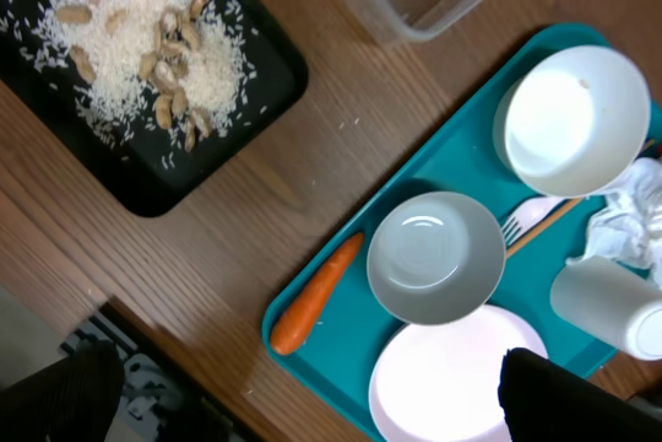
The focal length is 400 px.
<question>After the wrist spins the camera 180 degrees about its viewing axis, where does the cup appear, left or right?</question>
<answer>left</answer>
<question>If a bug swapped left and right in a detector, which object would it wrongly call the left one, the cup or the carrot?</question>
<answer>the cup</answer>
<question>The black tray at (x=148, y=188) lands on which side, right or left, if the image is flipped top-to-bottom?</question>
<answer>left</answer>
